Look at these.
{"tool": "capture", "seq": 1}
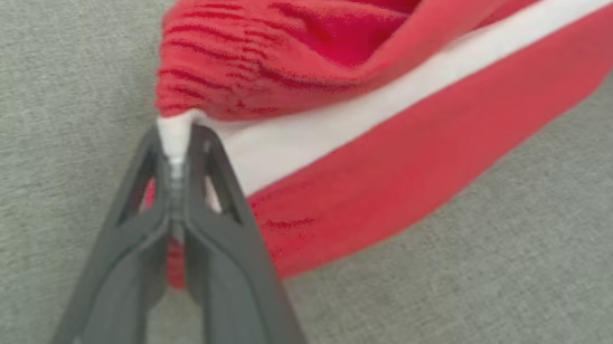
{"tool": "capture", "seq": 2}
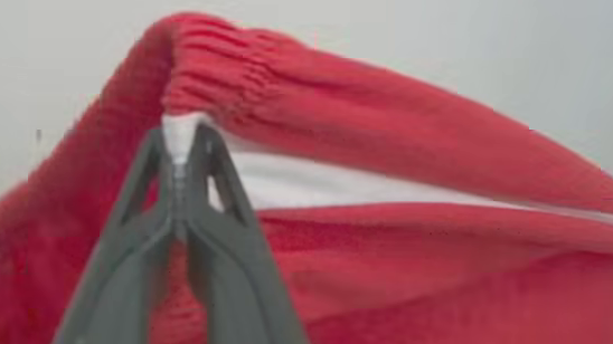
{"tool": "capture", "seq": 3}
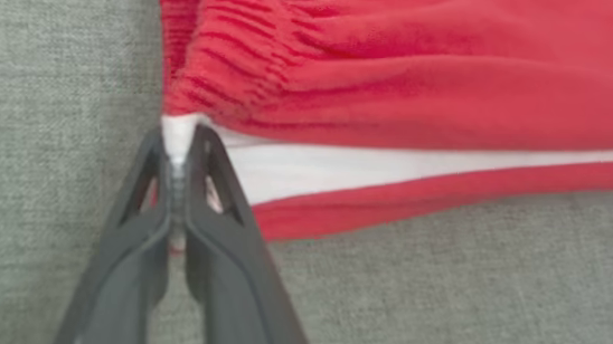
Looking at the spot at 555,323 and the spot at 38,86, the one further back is the spot at 555,323.
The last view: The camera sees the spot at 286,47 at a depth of 12.5 centimetres.
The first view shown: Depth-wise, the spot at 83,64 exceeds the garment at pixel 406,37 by 2.6 centimetres.
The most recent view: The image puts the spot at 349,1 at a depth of 14.7 centimetres.
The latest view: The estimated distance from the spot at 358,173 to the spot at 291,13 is 4.1 centimetres.
